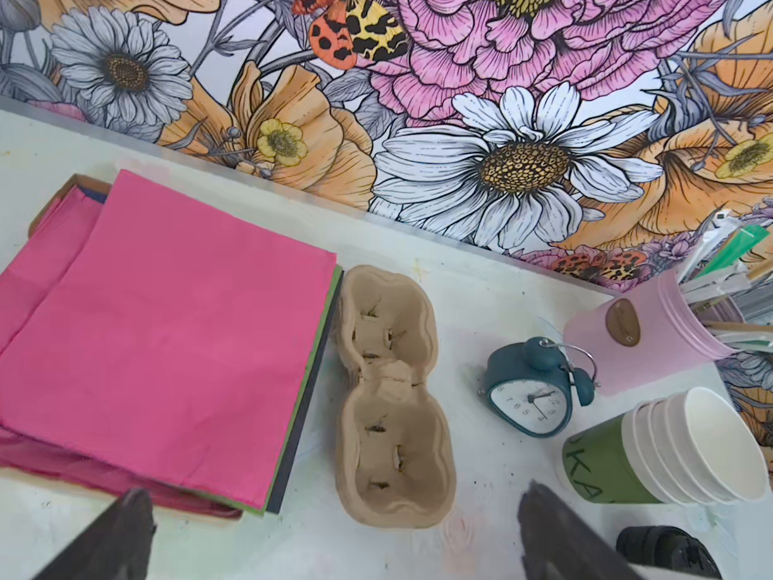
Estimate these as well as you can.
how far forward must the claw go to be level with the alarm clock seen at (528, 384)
Approx. 282 mm.
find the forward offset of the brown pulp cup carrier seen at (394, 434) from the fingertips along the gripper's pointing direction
That'd be 230 mm.
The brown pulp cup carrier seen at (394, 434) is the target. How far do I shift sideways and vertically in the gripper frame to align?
Move the gripper 55 mm right and 218 mm down.
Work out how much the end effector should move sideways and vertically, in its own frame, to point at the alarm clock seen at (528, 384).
Aligning the claw with the alarm clock seen at (528, 384) in gripper coordinates takes 201 mm right and 208 mm down.
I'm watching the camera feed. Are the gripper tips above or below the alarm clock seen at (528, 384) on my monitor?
In the 2D image, the gripper tips are below the alarm clock seen at (528, 384).
